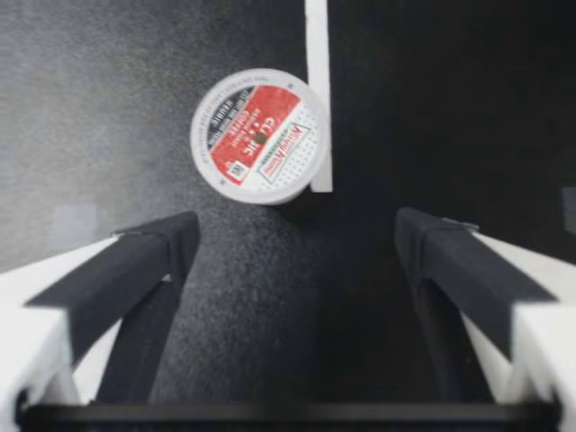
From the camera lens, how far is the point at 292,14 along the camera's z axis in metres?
0.251

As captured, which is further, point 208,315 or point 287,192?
point 208,315

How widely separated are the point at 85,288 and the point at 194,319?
16.2 cm

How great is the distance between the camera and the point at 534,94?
0.242 m

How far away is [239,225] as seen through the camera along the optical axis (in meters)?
0.238

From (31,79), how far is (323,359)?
17.5 cm

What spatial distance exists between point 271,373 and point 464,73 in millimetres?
149

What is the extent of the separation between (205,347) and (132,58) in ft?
0.424

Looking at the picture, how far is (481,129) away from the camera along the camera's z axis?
240 mm

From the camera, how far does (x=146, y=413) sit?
0.063 metres

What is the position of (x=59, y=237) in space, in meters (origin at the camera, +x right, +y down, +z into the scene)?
(-0.095, 0.005, 0.241)

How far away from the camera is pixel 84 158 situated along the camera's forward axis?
24.6cm

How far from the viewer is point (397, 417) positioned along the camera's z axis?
60 millimetres

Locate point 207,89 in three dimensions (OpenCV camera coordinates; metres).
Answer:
(-0.034, -0.059, 0.248)

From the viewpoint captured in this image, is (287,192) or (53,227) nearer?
(287,192)

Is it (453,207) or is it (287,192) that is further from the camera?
(453,207)

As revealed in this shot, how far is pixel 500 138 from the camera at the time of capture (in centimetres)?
23.9

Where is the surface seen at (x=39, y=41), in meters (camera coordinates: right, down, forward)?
(-0.110, -0.082, 0.256)

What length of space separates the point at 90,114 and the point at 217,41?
0.064 meters

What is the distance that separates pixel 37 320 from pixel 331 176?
0.594 feet

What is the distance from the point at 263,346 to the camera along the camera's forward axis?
23.0 centimetres
